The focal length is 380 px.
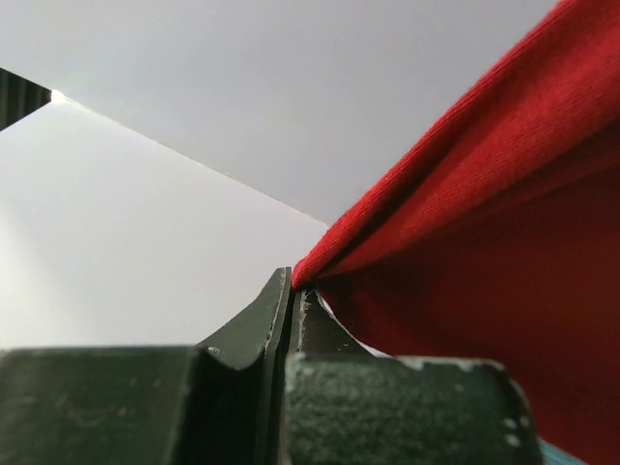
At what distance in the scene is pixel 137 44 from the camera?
0.613 m

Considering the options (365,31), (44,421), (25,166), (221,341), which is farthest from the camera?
(25,166)

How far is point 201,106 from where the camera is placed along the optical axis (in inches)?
25.74

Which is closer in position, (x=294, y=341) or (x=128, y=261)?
(x=294, y=341)

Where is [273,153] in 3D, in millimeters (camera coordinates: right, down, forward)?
(-63, -146, 683)

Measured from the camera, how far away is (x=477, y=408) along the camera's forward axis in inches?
1.19

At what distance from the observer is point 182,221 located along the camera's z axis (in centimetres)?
63.9

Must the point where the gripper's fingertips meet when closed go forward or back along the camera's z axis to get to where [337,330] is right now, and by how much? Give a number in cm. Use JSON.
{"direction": "back", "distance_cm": 6.2}

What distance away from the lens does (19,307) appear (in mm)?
482

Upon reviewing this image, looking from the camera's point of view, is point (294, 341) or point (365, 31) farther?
point (365, 31)

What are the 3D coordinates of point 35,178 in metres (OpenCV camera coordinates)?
(-0.441, -0.091, 0.607)

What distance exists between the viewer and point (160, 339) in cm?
49.9

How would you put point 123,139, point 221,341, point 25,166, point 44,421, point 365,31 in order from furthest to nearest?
point 123,139, point 25,166, point 365,31, point 221,341, point 44,421

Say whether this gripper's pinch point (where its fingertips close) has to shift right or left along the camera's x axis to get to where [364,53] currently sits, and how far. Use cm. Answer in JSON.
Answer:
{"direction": "right", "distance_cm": 8.8}

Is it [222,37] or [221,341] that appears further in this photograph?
[222,37]

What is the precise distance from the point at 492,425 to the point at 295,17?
61.7 cm

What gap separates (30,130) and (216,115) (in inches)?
13.09

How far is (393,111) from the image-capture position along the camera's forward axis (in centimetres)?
60.9

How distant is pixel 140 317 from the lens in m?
0.514

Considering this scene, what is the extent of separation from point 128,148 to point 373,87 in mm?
458

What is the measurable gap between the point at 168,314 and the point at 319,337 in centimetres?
49.3

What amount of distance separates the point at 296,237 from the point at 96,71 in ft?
1.496

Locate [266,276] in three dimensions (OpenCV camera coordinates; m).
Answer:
(-0.068, 0.067, 0.615)

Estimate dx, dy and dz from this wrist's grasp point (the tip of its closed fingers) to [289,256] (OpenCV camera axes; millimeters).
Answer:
(-29, 19, 510)

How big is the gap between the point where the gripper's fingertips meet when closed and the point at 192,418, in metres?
0.114

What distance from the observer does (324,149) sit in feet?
2.180

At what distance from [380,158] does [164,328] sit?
437 millimetres
